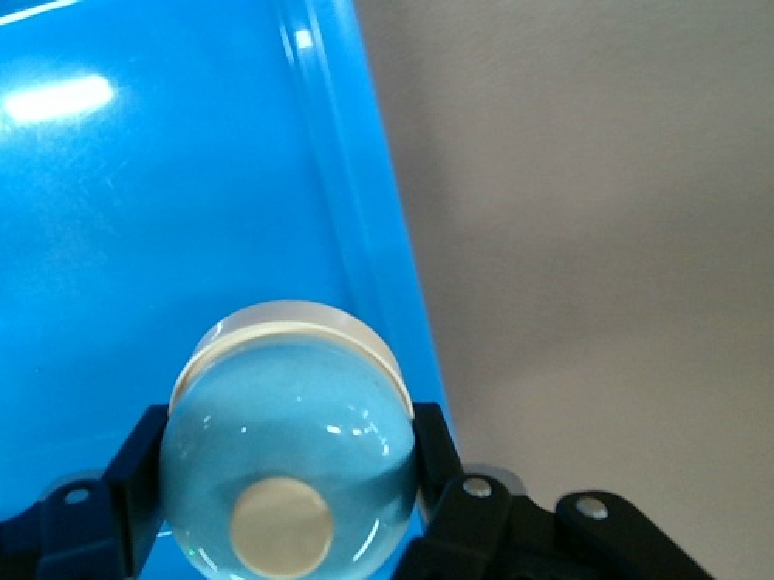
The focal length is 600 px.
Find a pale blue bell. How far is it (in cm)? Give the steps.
Location: (282, 441)
Edge pixels: (163, 440), (414, 440)
Span in the image = 414 - 163 = 251 px
True span ~ 5.3 cm
Depth = focal length * true span / span in the image = 600 * 5.3 / 251 = 12.7 cm
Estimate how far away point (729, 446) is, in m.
0.23
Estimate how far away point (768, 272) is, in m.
0.21
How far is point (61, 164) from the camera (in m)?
0.22
